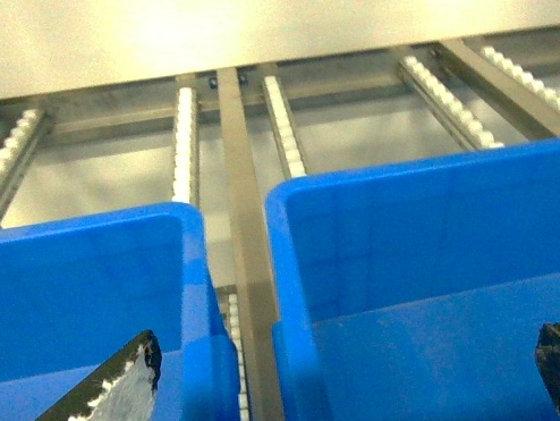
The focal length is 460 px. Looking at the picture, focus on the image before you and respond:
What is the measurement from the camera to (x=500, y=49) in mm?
945

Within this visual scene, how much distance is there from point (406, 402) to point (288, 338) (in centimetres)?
19.0

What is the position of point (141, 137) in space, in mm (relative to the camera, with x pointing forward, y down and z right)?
(912, -137, -263)

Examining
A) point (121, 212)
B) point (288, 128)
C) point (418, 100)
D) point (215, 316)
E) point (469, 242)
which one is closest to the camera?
point (215, 316)

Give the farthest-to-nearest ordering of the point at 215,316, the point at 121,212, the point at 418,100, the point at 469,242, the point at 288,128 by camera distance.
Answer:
the point at 418,100
the point at 288,128
the point at 469,242
the point at 121,212
the point at 215,316

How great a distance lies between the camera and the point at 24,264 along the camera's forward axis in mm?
328

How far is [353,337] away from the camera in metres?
0.41

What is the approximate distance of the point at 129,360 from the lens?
0.284 feet

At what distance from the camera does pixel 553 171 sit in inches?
13.82

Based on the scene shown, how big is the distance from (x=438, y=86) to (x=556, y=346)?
0.82m

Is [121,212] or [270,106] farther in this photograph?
[270,106]

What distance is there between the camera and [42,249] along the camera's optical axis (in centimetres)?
32.2

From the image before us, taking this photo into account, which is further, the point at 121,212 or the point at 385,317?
the point at 385,317

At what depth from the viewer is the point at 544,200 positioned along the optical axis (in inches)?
14.52

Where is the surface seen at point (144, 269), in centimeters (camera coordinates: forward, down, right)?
(34.2, 4.4, -9.8)

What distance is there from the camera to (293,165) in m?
0.70

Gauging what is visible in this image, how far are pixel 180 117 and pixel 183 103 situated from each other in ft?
0.14

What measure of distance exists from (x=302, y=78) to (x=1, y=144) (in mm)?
559

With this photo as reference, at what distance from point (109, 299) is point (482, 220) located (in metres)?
0.30

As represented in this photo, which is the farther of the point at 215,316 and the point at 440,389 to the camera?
the point at 440,389

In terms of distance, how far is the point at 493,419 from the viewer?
1.140ft

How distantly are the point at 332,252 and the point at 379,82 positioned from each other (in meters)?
0.65

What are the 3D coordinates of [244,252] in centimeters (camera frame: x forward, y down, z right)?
(48.0, 4.4, -3.6)
